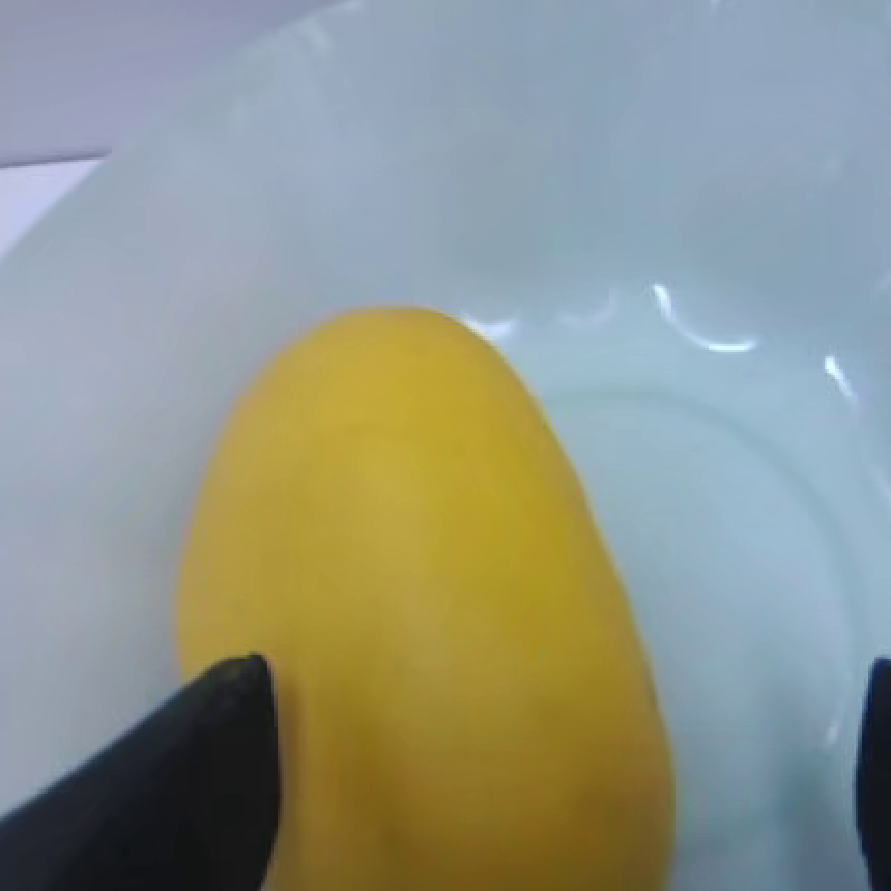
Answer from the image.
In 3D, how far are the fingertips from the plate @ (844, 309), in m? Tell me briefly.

roughly 0.107 m

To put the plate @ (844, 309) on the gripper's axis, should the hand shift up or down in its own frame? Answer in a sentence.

You'd move up.

